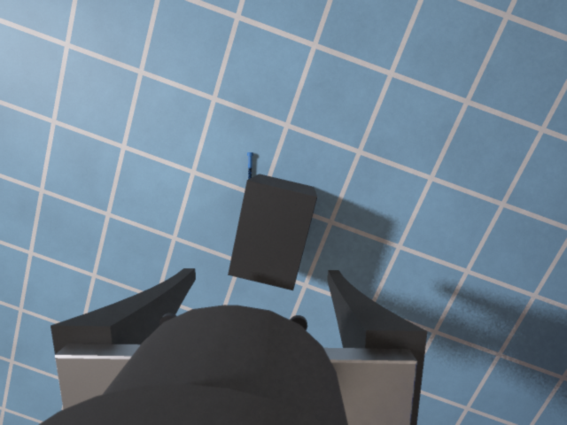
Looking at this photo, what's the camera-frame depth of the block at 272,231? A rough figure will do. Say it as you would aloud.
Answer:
Eighteen centimetres
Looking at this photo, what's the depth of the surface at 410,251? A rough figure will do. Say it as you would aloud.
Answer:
Twenty-four centimetres
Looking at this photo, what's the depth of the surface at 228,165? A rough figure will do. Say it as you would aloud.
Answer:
Twenty-three centimetres
